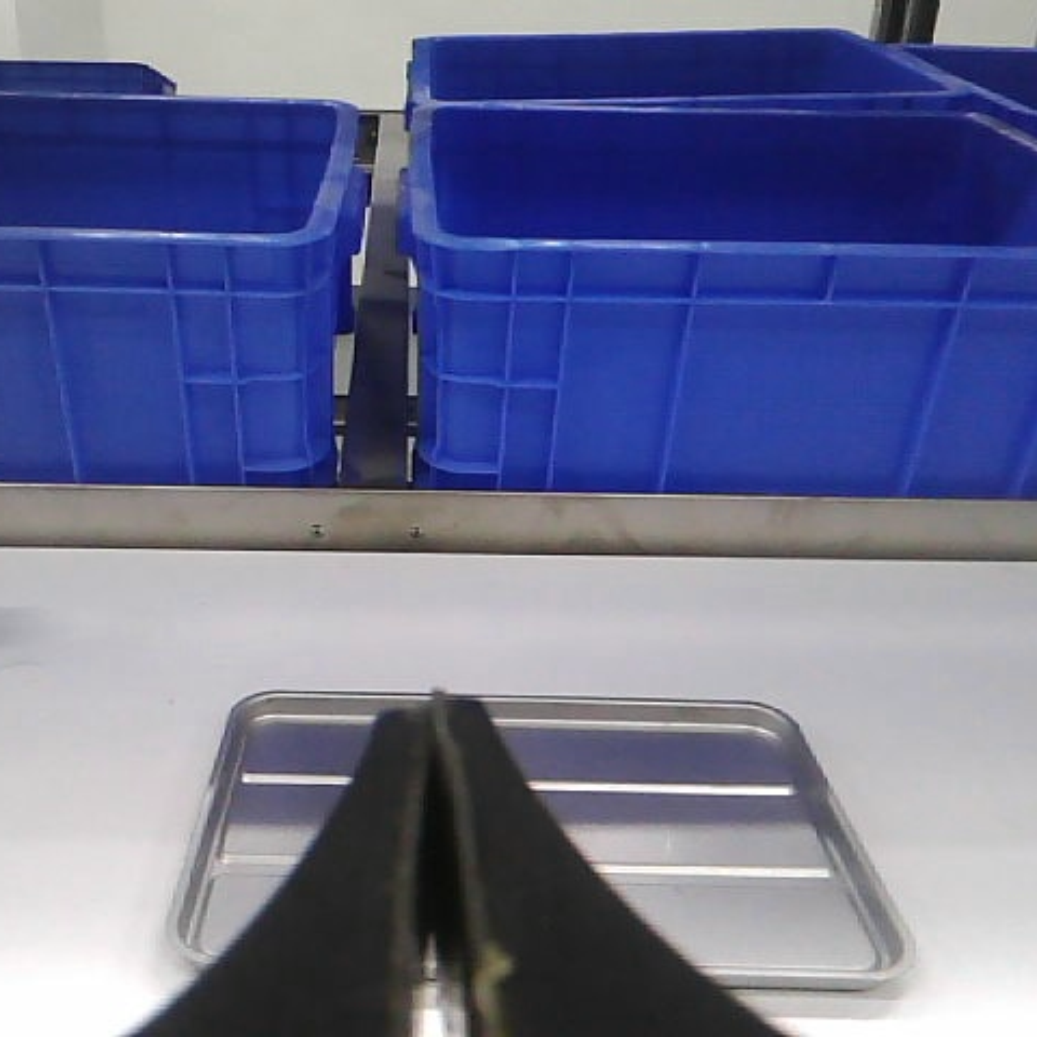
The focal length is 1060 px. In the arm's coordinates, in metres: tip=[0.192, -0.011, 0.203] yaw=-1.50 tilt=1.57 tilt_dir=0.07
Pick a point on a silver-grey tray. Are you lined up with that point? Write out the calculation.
Silver-grey tray: pixel (705, 809)
Where the gripper would land, going straight down: below the picture
Offset right in the picture: about 0.110 m
Offset up in the picture: about 0.241 m
Picture right, in the arm's axes = (cos(yaw), sin(yaw)) = (cos(-1.50), sin(-1.50)) = (0.071, -0.997)
Picture up, in the arm's axes = (-sin(yaw), cos(yaw)) = (0.997, 0.071)
Move = offset right * picture right + offset up * picture up = 0.110 * (0.071, -0.997) + 0.241 * (0.997, 0.071) = (0.248, -0.093) m
Goal = tip + move = (0.192, -0.011) + (0.248, -0.093) = (0.440, -0.104) m
Distance to move = sqrt(0.248^2 + (-0.093)^2) = 0.265 m
Lined up (within 0.02 m)? 0.265 >= 0.02, so no
